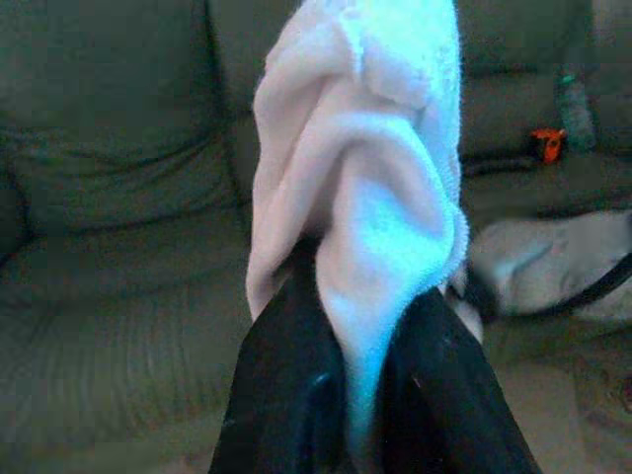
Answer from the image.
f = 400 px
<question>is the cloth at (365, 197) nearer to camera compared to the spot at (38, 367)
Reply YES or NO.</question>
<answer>YES</answer>
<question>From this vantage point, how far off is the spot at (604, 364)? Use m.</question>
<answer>Maybe 1.025 m.</answer>
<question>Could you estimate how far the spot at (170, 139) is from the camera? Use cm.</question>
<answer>Somewhere near 94.9 cm.</answer>
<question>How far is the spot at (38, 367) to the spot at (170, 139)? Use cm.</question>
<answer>That's roughly 56.2 cm.</answer>
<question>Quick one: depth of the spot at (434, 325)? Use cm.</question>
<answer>6.2 cm.</answer>
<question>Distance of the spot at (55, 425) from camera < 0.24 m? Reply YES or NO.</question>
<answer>NO</answer>
